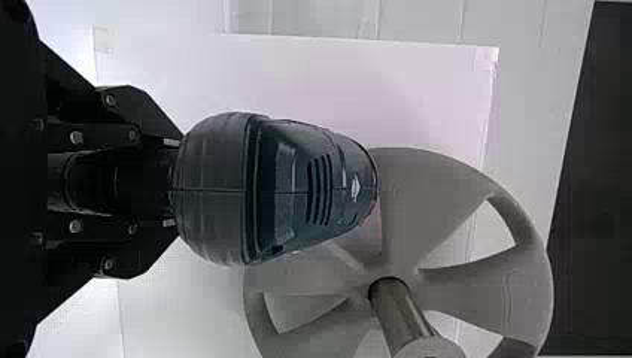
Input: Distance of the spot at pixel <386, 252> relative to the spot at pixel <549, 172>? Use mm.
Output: Best guess: 933mm.
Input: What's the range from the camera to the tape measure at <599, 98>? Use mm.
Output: I can't find the tape measure in this picture.
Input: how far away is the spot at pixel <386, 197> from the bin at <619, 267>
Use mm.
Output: I don't see any bin in this image.
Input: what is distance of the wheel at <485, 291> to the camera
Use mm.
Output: Somewhere near 283mm.
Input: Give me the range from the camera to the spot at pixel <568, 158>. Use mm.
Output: The camera is 985mm from the spot at pixel <568, 158>.
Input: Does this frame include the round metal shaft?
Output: Yes.
